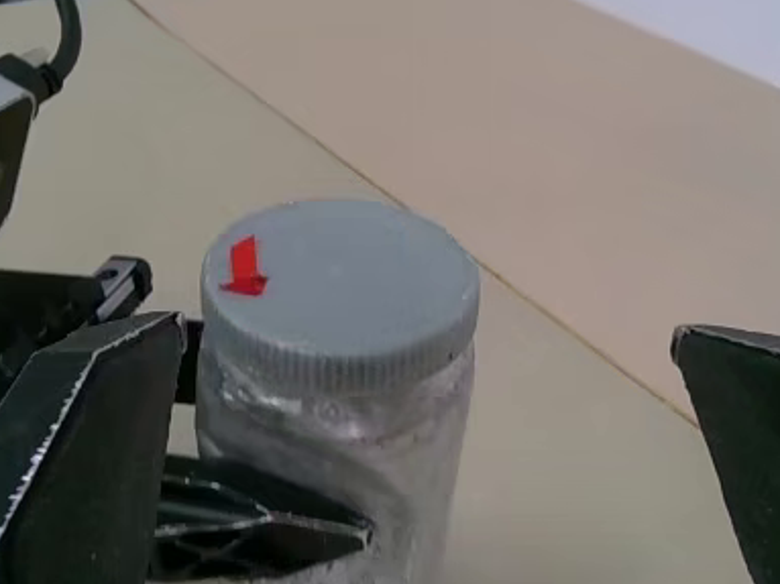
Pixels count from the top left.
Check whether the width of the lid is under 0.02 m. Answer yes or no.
no
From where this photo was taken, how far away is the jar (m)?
0.129 m
